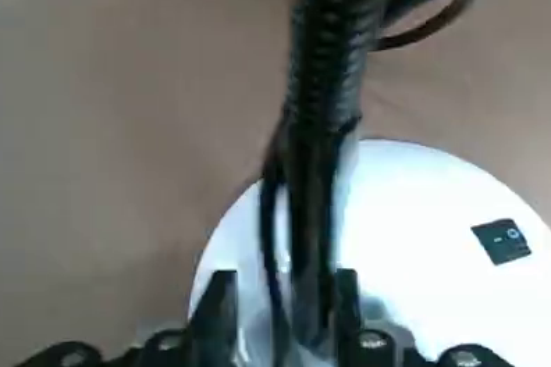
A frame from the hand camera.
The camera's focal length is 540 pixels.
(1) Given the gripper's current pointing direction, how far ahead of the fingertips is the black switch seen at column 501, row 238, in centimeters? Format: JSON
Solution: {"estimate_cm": 4.5}
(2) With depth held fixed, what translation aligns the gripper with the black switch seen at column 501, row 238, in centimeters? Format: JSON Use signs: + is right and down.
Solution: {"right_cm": 7.6, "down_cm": -0.3}
